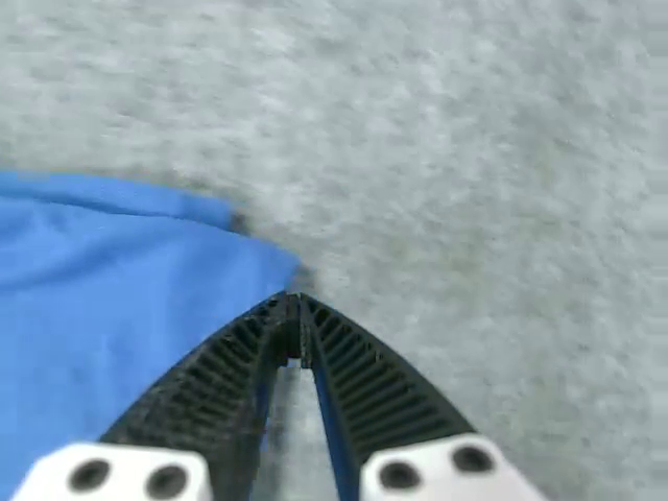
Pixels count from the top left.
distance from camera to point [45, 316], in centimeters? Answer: 16.3
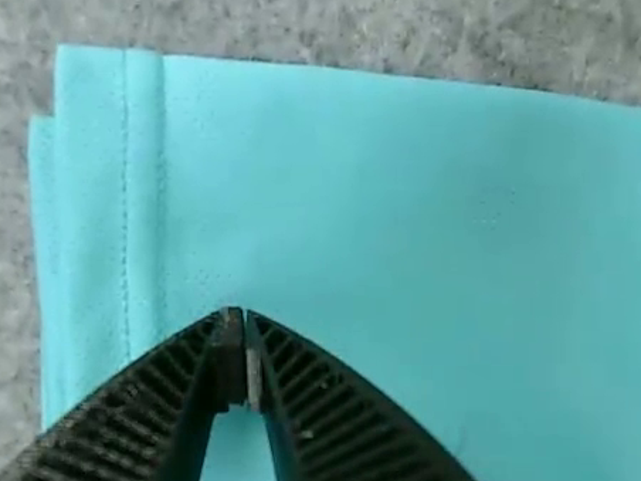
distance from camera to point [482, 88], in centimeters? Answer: 14.2
